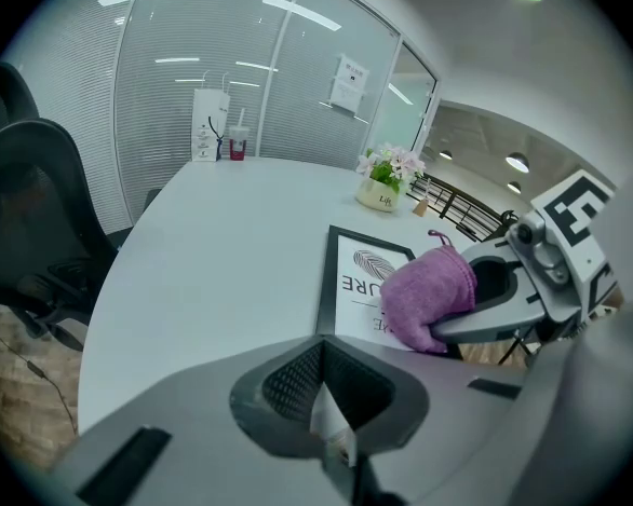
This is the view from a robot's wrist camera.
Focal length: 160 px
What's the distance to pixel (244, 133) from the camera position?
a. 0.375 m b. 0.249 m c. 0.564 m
c

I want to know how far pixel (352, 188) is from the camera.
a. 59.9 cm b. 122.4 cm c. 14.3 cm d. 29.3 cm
a

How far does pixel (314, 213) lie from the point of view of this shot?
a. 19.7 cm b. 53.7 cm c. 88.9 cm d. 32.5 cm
d

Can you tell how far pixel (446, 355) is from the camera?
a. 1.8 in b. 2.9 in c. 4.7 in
c

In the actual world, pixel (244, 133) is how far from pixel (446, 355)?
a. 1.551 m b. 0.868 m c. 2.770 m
b

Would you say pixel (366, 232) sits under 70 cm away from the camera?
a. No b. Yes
b

